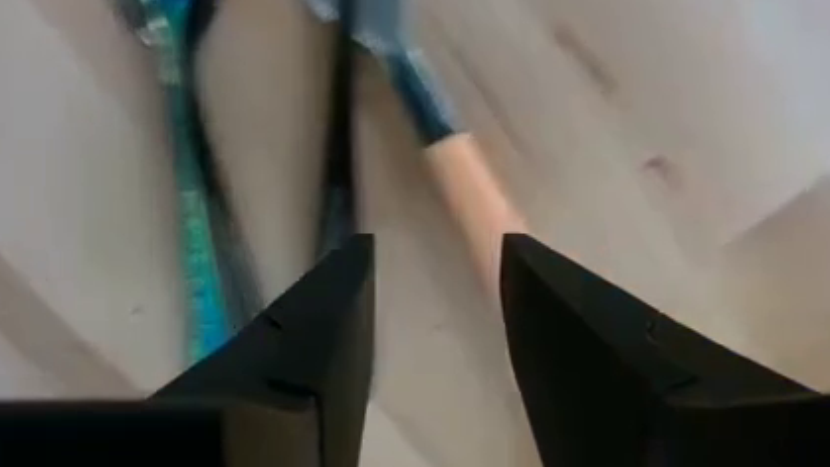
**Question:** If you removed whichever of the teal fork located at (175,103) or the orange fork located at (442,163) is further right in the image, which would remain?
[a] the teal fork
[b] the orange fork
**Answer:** a

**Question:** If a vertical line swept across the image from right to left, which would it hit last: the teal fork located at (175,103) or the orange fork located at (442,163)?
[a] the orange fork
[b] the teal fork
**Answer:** b

